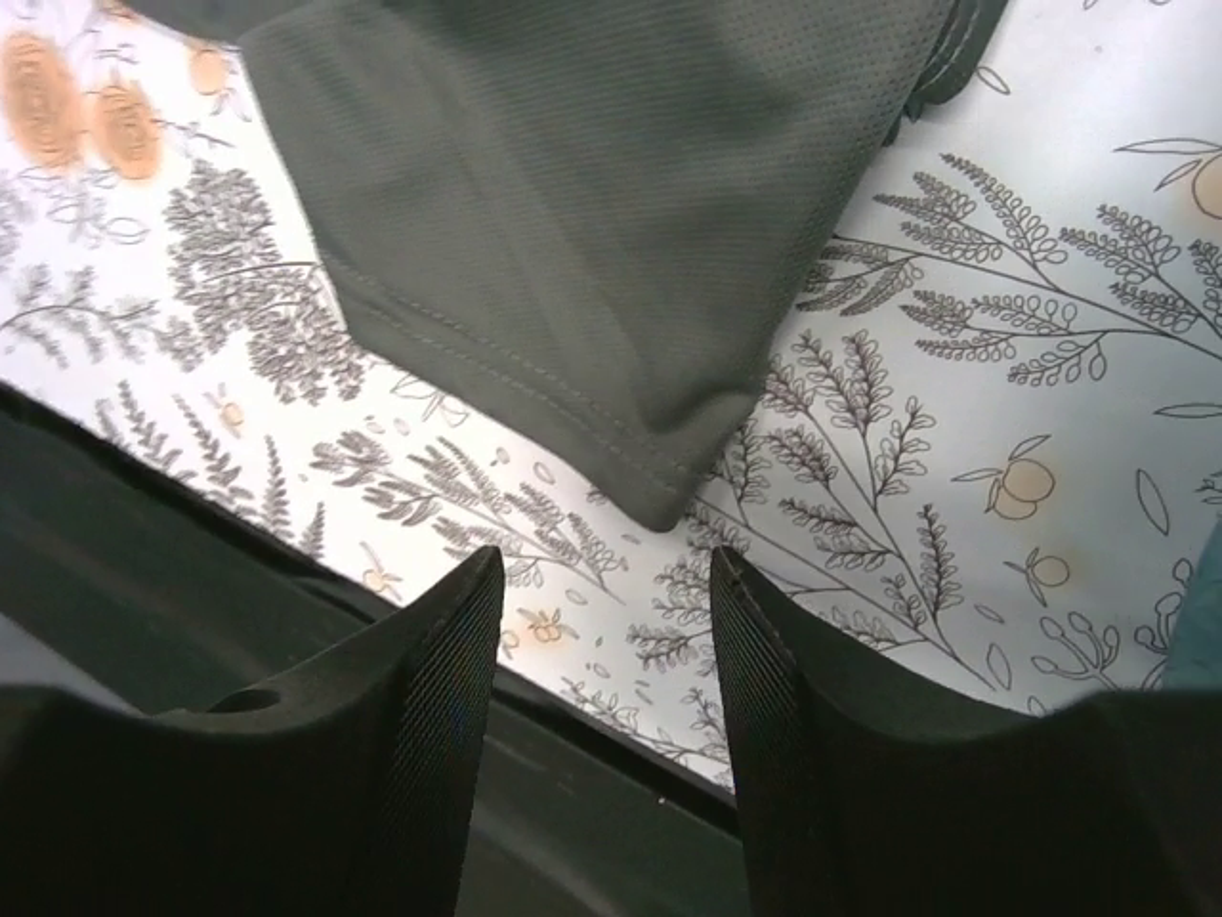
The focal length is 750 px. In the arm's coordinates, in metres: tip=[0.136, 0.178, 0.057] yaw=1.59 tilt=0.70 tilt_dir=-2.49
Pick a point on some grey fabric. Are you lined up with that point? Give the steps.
Grey fabric: pixel (575, 201)
Spot straight below the gripper: (674, 504)
Offset right in the image ~ -0.023 m
Offset up in the image ~ 0.068 m
Image right, in the arm's axes = (cos(yaw), sin(yaw)) = (cos(1.59), sin(1.59)) = (-0.019, 1.000)
Image up, in the arm's axes = (-sin(yaw), cos(yaw)) = (-1.000, -0.019)
Move = offset right * image right + offset up * image up = -0.023 * (-0.019, 1.000) + 0.068 * (-1.000, -0.019) = (-0.068, -0.024) m
Target = tip + move = (0.136, 0.178) + (-0.068, -0.024) = (0.068, 0.154) m
Distance to move = sqrt((-0.068)**2 + (-0.024)**2) = 0.072 m
Lined up (within 0.02 m)? 0.072 >= 0.02, so no
